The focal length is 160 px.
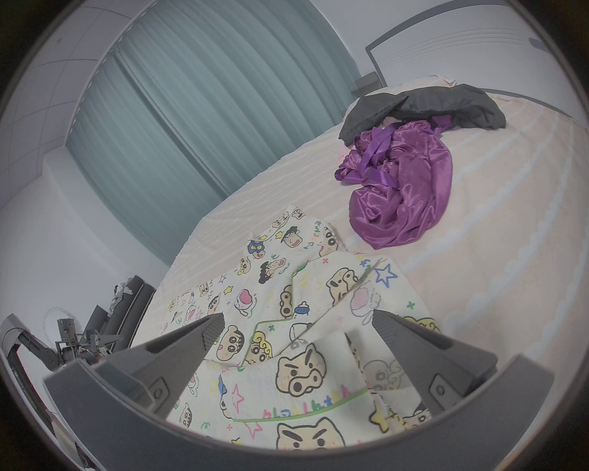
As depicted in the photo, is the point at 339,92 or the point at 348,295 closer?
the point at 348,295

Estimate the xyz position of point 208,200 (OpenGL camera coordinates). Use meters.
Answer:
(-0.911, 0.372, -1.536)

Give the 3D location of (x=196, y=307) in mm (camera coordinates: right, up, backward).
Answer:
(-238, -175, -330)

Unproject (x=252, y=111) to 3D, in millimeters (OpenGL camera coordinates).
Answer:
(-358, 1055, -1121)

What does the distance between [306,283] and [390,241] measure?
0.384ft

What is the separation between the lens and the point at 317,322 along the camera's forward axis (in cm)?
16.5

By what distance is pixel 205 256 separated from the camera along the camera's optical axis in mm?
543

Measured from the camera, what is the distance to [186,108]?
39.50 inches

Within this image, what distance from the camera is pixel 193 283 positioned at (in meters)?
0.441

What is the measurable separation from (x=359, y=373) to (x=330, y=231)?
0.174 metres

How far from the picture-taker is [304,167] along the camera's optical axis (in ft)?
2.016

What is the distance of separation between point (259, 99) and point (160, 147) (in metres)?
1.084

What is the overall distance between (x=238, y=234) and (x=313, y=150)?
578mm

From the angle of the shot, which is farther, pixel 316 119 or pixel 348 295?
pixel 316 119

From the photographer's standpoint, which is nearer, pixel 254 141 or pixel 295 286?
pixel 295 286

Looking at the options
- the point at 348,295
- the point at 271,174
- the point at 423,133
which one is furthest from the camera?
the point at 271,174

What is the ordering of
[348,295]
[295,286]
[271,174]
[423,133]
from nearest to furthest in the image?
[348,295] → [295,286] → [423,133] → [271,174]

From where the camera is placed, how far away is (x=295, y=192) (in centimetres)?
46.5

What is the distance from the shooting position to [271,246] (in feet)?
1.063

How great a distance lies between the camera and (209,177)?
4.606ft

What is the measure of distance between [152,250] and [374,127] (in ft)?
9.219

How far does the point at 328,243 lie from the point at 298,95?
1476 mm

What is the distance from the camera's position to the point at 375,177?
22.1cm
